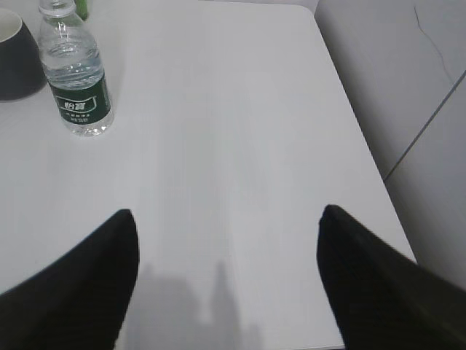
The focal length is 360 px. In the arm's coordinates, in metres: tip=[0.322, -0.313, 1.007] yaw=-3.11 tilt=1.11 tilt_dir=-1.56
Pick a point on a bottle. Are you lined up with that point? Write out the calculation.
Bottle: at (70, 56)
Going straight down, the gripper lands: below the picture
Offset right in the picture ~ -0.143 m
Offset up in the picture ~ 0.235 m
Picture right, in the arm's axes = (cos(yaw), sin(yaw)) = (cos(-3.11), sin(-3.11)) = (-1.000, -0.032)
Picture up, in the arm's axes = (-sin(yaw), cos(yaw)) = (0.032, -1.000)
Move = offset right * picture right + offset up * picture up = -0.143 * (-1.000, -0.032) + 0.235 * (0.032, -1.000) = (0.151, -0.230) m
Target = tip + move = (0.322, -0.313) + (0.151, -0.230) = (0.473, -0.543) m
Distance to move = sqrt(0.151**2 + (-0.230)**2) = 0.275 m
Lined up (within 0.02 m)? 0.275 >= 0.02, so no
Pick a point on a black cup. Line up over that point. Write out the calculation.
Black cup: at (22, 73)
Going straight down, the gripper lands: below the picture
Offset right in the picture ~ -0.226 m
Offset up in the picture ~ 0.285 m
Picture right, in the arm's axes = (cos(yaw), sin(yaw)) = (cos(-3.11), sin(-3.11)) = (-1.000, -0.032)
Picture up, in the arm's axes = (-sin(yaw), cos(yaw)) = (0.032, -1.000)
Move = offset right * picture right + offset up * picture up = -0.226 * (-1.000, -0.032) + 0.285 * (0.032, -1.000) = (0.235, -0.278) m
Target = tip + move = (0.322, -0.313) + (0.235, -0.278) = (0.557, -0.591) m
Distance to move = sqrt(0.235**2 + (-0.278)**2) = 0.364 m
Lined up before the move (within 0.02 m)? 0.364 >= 0.02, so no
